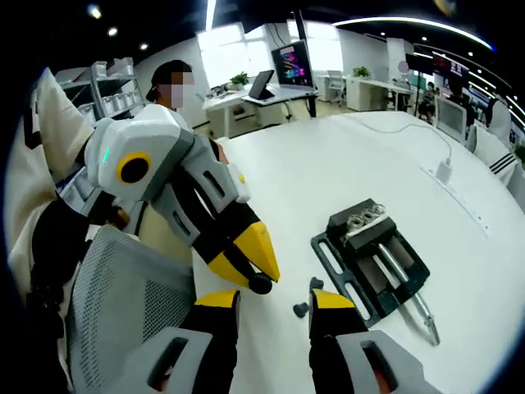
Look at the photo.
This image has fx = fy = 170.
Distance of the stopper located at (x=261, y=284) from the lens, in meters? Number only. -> 0.123
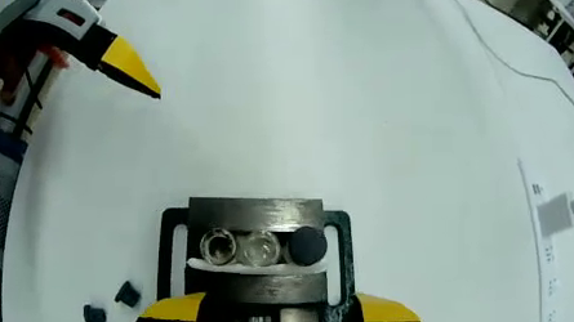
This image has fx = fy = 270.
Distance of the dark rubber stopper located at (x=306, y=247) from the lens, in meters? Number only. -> 0.126
